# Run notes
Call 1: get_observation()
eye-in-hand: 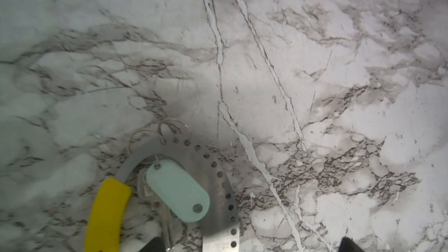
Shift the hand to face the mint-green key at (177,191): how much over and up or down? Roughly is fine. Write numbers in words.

left five centimetres, up zero centimetres

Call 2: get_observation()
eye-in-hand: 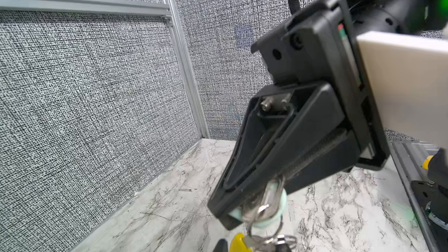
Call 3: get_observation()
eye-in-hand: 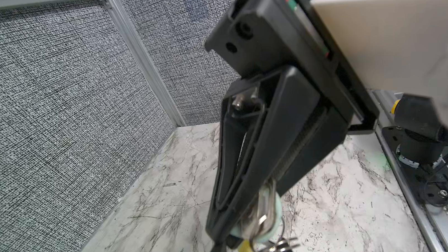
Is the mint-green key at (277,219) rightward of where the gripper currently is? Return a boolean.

true

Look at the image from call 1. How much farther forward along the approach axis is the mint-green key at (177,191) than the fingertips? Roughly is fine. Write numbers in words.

four centimetres

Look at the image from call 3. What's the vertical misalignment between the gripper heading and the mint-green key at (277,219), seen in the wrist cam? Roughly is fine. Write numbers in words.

up three centimetres

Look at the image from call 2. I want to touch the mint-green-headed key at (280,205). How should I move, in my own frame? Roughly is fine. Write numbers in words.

right one centimetre, up three centimetres, forward zero centimetres

